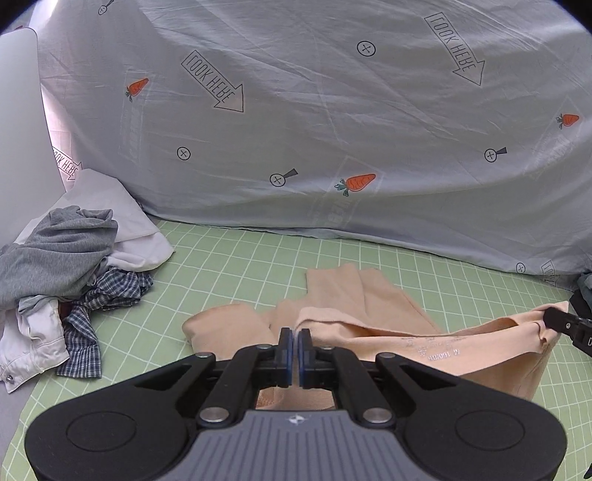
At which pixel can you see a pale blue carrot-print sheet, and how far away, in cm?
(315, 122), 39.9 cm

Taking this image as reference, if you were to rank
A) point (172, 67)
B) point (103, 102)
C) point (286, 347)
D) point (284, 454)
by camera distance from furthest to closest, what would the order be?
1. point (103, 102)
2. point (172, 67)
3. point (286, 347)
4. point (284, 454)

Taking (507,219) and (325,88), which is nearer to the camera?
(325,88)

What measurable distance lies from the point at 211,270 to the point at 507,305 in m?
0.570

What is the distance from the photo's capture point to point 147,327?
0.354 metres

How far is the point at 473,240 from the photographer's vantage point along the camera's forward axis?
0.506 meters

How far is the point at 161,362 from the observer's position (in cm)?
31.6

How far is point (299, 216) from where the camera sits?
1.722 ft

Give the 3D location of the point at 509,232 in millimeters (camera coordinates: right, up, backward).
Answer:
(472, 82, -468)

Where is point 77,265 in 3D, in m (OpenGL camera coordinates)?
(-0.320, 0.006, -0.312)

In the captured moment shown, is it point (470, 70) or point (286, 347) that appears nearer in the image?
point (286, 347)

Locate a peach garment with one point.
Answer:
[389,326]

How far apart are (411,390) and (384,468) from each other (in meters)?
0.030

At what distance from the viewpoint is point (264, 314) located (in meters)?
0.389

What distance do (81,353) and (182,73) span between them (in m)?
0.469

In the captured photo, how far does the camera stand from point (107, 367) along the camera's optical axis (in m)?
0.296

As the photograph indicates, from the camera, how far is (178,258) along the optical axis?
0.465 meters

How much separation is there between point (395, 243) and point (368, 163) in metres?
0.171

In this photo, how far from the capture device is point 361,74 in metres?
0.344

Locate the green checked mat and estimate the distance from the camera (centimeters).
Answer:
(237, 266), 46.2 centimeters
